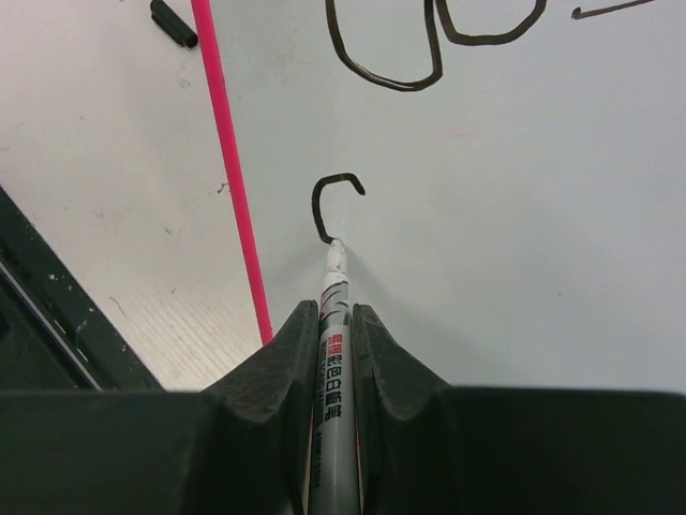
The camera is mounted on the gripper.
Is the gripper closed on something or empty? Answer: The gripper is closed on something, with its two dark fingers on either side of it.
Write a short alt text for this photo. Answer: A gripper holds a marker against a white surface with curved black strokes and a straight pink line on it.
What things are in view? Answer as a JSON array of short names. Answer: ["gripper fingers", "marker", "white writing surface", "black strokes", "pink line", "small black cap-like object", "dark edge"]
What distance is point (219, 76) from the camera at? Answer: approximately 14.9 cm
